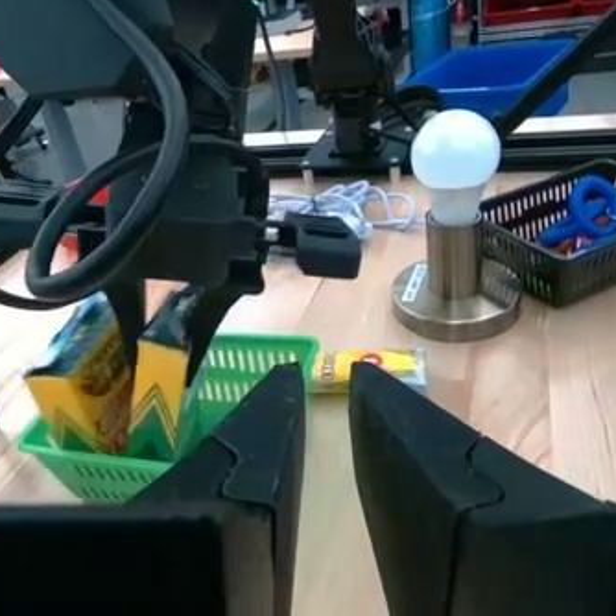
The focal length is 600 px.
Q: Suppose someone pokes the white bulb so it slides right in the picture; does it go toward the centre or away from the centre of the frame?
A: Away from the centre
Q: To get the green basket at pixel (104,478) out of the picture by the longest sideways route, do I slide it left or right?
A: Right
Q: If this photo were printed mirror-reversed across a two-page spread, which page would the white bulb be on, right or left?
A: Left
